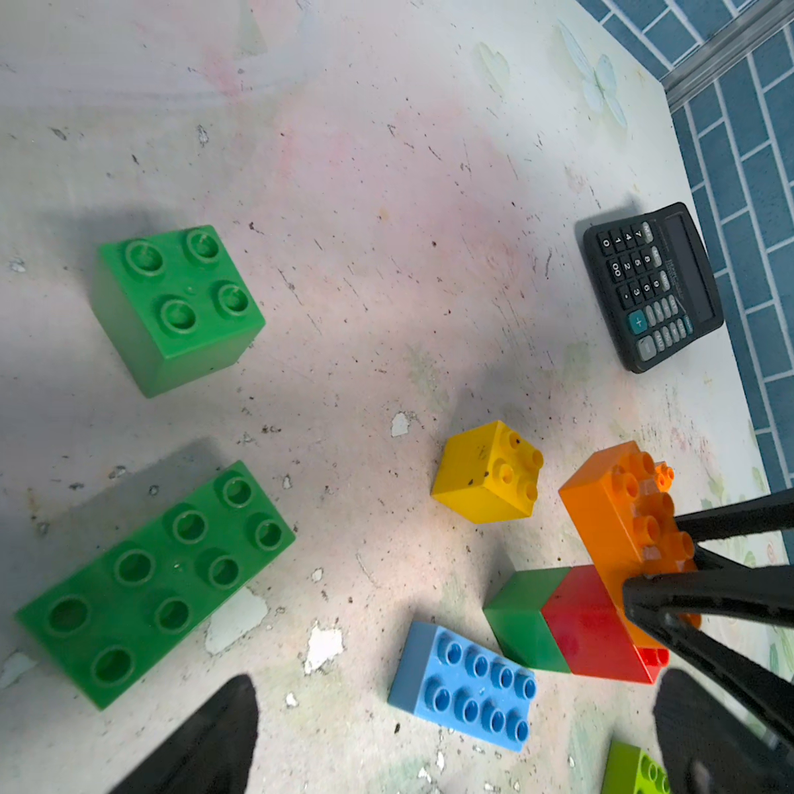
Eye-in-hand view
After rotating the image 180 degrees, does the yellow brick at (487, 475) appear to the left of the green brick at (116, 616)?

yes

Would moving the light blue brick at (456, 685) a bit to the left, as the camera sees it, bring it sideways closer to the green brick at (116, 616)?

yes

